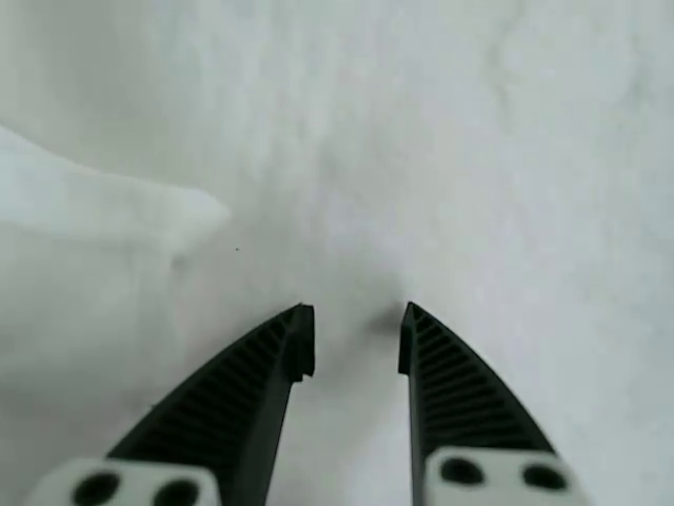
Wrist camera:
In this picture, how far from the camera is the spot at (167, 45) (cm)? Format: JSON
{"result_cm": 13.0}
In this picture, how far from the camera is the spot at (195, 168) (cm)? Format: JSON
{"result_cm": 13.3}
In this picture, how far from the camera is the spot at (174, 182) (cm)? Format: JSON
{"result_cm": 13.5}
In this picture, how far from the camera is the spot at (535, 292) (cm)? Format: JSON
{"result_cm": 12.6}
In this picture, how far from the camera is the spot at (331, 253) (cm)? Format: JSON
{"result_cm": 13.2}
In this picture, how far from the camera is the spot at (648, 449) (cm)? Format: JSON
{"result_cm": 12.7}
